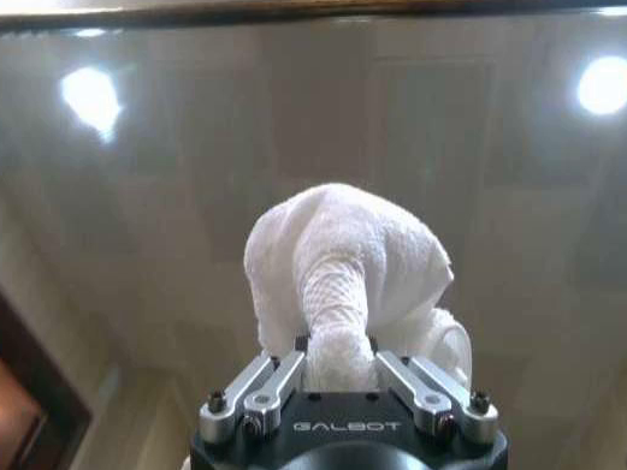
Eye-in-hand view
### From the viewpoint of this shot, is point (135, 224) under 2 feet away?
no

### camera to point (532, 339) distance pls
(Unit: feet) A rough figure will do.
4 feet

### In this picture, how far from the camera is point (516, 244)? (Unit: feet) A rough figure will do.
4 feet

### Is it point (164, 316) or point (409, 72) that's farther from the camera?
point (164, 316)

### In this image, is point (235, 203) over 2 feet away from the camera?
yes

### Tell me the distance from the viewpoint to point (52, 89). (Unit: feet) A rough figure will do.
4 feet

